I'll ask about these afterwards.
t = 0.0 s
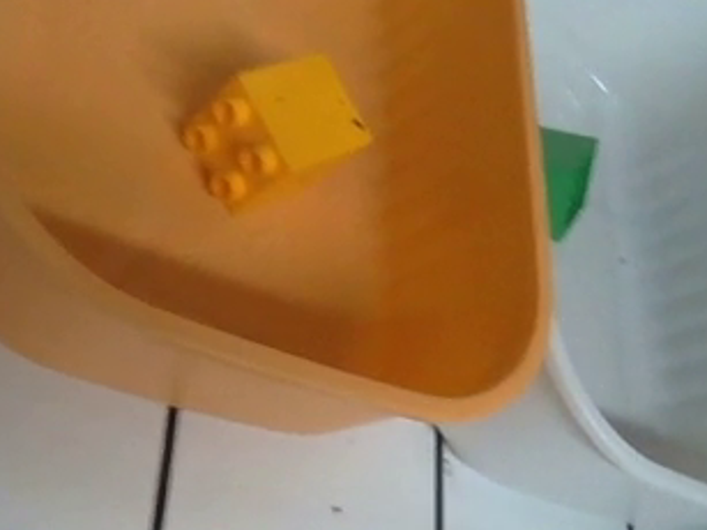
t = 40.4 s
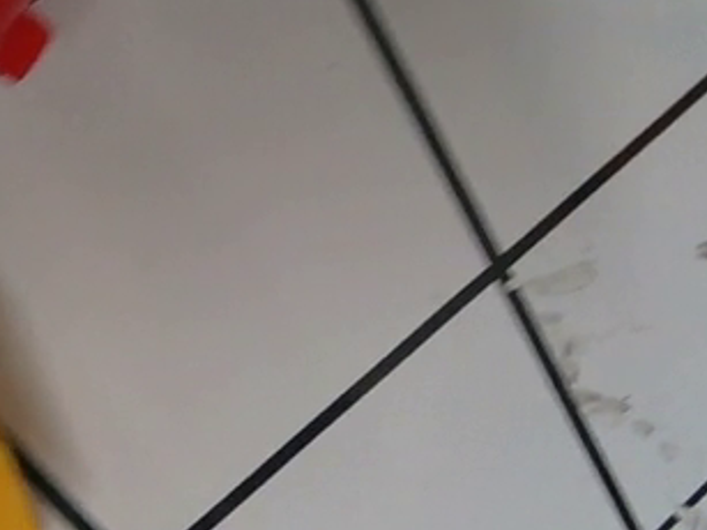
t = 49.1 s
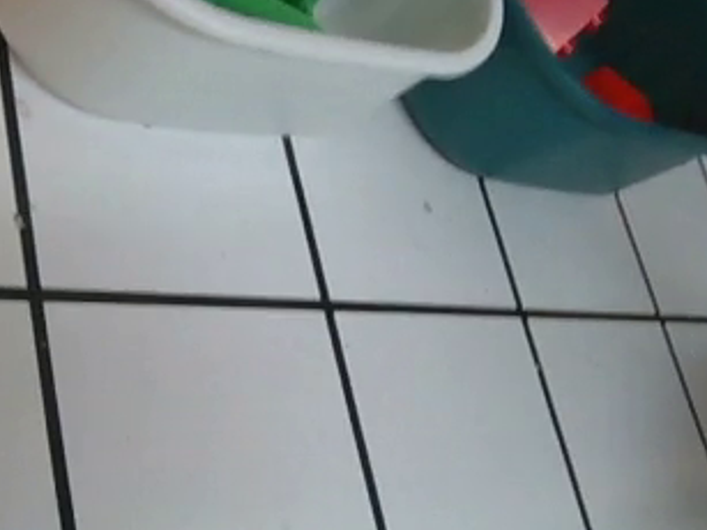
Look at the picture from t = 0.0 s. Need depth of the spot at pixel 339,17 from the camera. Approx. 13.8in
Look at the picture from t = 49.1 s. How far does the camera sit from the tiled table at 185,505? Approx. 9.0in
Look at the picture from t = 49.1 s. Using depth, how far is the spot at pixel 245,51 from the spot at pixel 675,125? Approx. 10.4in
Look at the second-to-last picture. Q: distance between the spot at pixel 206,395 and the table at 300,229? Approx. 1.4in
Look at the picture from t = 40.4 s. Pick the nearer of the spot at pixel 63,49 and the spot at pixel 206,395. The spot at pixel 63,49
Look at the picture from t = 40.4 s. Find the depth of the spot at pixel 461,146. Approx. 7.5in
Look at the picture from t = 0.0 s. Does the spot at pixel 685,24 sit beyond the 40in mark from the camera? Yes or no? No
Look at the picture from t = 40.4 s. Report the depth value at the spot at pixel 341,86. Approx. 6.8in
